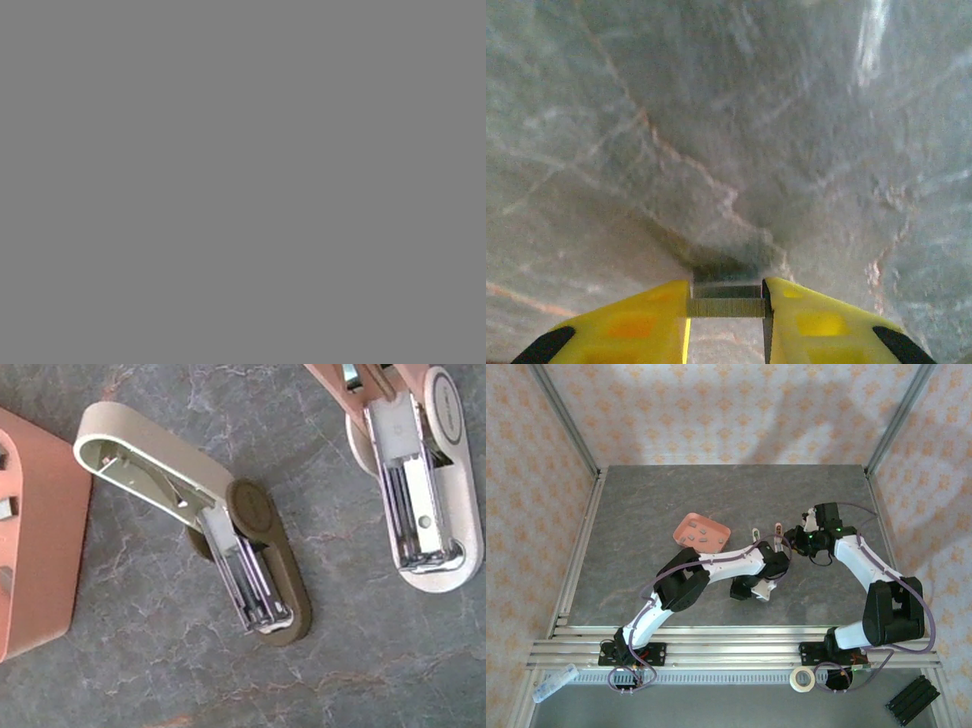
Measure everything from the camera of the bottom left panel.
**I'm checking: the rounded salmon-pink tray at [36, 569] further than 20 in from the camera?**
no

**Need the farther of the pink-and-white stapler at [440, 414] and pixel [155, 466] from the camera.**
pixel [155, 466]

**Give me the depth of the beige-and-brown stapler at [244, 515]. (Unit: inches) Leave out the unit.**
7.7

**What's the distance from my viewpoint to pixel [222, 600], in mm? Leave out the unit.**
236

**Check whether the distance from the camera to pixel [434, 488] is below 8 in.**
yes

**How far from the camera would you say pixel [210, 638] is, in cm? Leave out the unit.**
24.4

